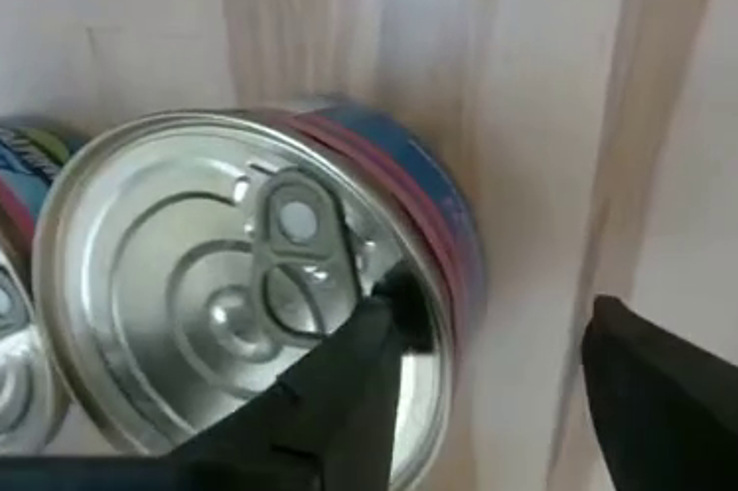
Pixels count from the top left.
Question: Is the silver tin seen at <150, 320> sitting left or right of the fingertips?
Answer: Left for the silver tin seen at <150, 320>.

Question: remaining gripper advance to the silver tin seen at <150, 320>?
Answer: Roughly 1.2 cm.

